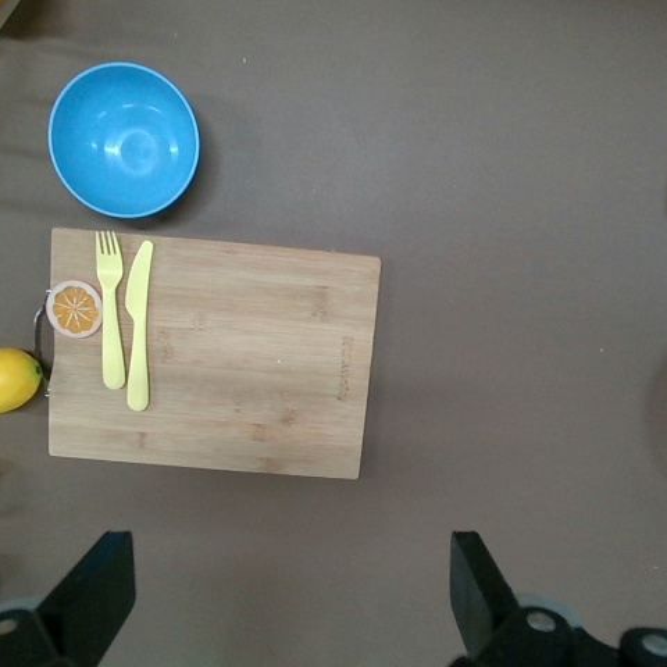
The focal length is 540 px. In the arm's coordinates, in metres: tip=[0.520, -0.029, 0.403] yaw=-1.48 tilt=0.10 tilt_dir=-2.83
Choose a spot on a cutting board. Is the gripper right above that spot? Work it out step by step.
Cutting board: at (261, 330)
Spot straight below the gripper: (308, 330)
Offset right in the image ≈ -0.048 m
Offset up in the image ≈ 0.001 m
Image right, in the arm's axes = (cos(yaw), sin(yaw)) = (cos(-1.48), sin(-1.48)) = (0.091, -0.996)
Image up, in the arm's axes = (-sin(yaw), cos(yaw)) = (0.996, 0.091)
Move = offset right × image right + offset up × image up = -0.048 × (0.091, -0.996) + 0.001 × (0.996, 0.091) = (-0.003, 0.048) m
Goal = tip + move = (0.520, -0.029) + (-0.003, 0.048) = (0.517, 0.019) m
Length of the move = √((-0.003)² + 0.048²) = 0.048 m
Lined up (within 0.02 m)? 0.048 ≥ 0.02, so no
